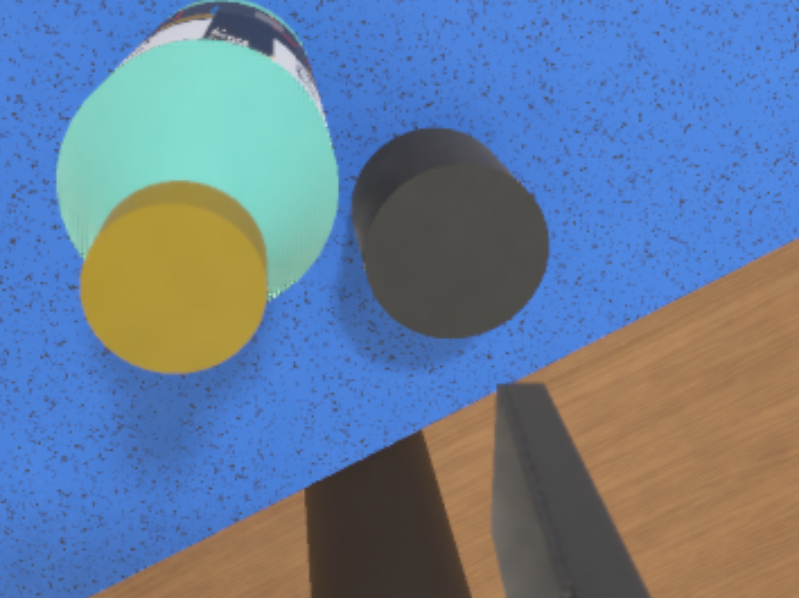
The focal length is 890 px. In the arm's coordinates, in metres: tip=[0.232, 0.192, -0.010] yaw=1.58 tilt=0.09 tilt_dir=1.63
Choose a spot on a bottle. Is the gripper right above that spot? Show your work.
Bottle: at (186, 235)
Spot straight below the gripper: (189, 334)
Error right in the picture ≈ 0.000 m
Error up in the picture ≈ 0.018 m
Picture right, in the arm's axes = (cos(yaw), sin(yaw)) = (cos(1.58), sin(1.58)) = (-0.009, 1.000)
Picture up, in the arm's axes = (-sin(yaw), cos(yaw)) = (-1.000, -0.009)
Move = error right × picture right + error up × picture up = 0.000 × (-0.009, 1.000) + 0.018 × (-1.000, -0.009) = (-0.018, 0.000) m
Target = tip + move = (0.232, 0.192) + (-0.018, 0.000) = (0.214, 0.192) m
Length of the move = √((-0.018)² + 0.000²) = 0.018 m
Lined up (within 0.02 m)? 0.018 < 0.02, so yes
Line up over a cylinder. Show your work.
Cylinder: at (448, 233)
Spot straight below the gripper: (189, 334)
Error right in the picture ≈ 0.070 m
Error up in the picture ≈ -0.033 m, after correcting for the viewing angle (in raw pixels, the point is above the landing spot)
Picture right, in the arm's axes = (cos(yaw), sin(yaw)) = (cos(1.58), sin(1.58)) = (-0.009, 1.000)
Picture up, in the arm's axes = (-sin(yaw), cos(yaw)) = (-1.000, -0.009)
Move = error right × picture right + error up × picture up = 0.070 × (-0.009, 1.000) + (-0.033) × (-1.000, -0.009) = (0.032, 0.070) m
Target = tip + move = (0.232, 0.192) + (0.032, 0.070) = (0.264, 0.262) m
Length of the move = √(0.032² + 0.070²) = 0.077 m
Lined up already (within 0.02 m)? 0.077 ≥ 0.02, so no
